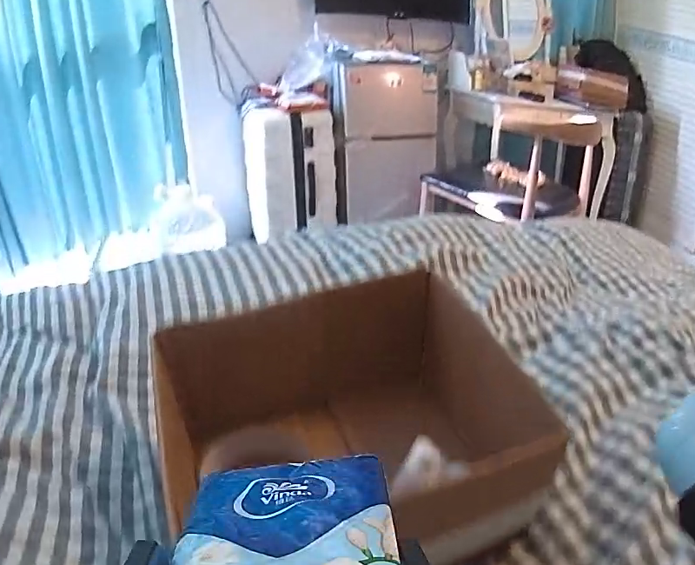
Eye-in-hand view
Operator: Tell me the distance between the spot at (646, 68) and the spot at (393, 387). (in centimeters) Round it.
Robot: ~277 cm.
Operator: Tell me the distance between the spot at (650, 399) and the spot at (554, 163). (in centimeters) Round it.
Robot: ~253 cm.
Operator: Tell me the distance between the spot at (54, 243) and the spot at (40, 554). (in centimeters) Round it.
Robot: ~218 cm.
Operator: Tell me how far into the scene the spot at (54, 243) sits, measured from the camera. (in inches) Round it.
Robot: ~83 in.
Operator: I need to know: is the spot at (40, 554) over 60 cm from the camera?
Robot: No.
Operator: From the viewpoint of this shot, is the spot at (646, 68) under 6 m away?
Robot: Yes.
